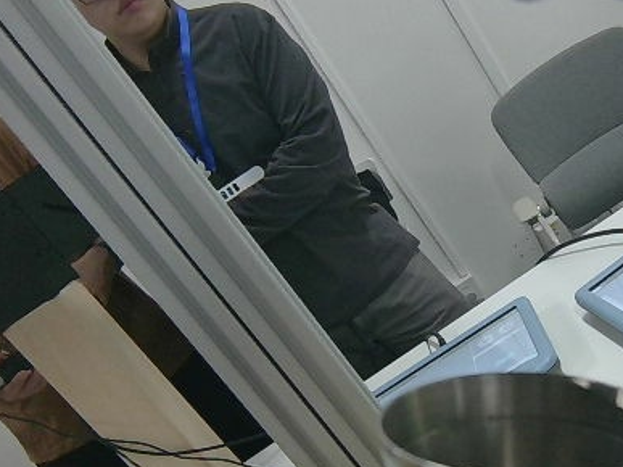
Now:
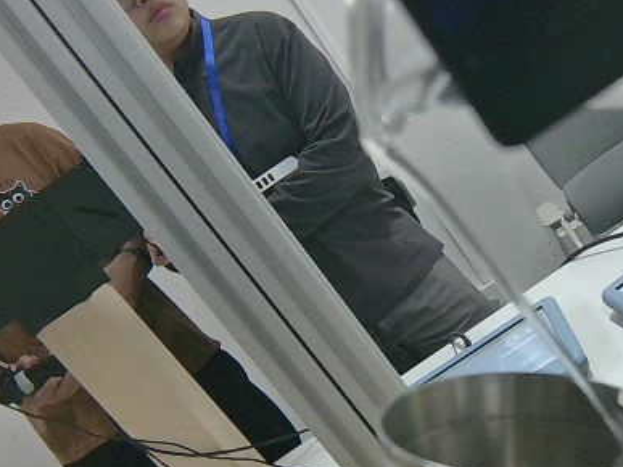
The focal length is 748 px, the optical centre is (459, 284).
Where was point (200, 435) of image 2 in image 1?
[171, 434]
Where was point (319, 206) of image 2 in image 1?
[295, 202]
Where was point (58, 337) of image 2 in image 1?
[25, 335]
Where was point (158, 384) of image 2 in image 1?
[128, 382]
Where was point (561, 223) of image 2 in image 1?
[537, 218]
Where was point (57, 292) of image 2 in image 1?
[24, 289]
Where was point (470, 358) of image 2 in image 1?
[444, 357]
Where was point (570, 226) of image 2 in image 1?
[547, 221]
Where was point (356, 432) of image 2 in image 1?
[322, 443]
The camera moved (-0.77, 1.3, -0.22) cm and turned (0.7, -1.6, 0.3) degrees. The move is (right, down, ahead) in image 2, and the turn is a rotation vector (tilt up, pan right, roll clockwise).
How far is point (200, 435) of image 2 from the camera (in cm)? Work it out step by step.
In image 1: (171, 434)
Lens distortion: small
With the camera's turn undone = (171, 434) rotated by (-0.7, 1.6, -0.3) degrees = (195, 443)
Disparity in y = 443 - 435 = 8 px, too small to triangulate
Depth: about 113.1 cm
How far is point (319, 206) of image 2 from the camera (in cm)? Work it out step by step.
In image 1: (295, 202)
Lens distortion: small
With the camera's turn undone = (295, 202) rotated by (-0.7, 1.6, -0.3) degrees = (317, 212)
Disparity in y = 212 - 206 = 6 px, too small to triangulate
Depth: about 134.0 cm
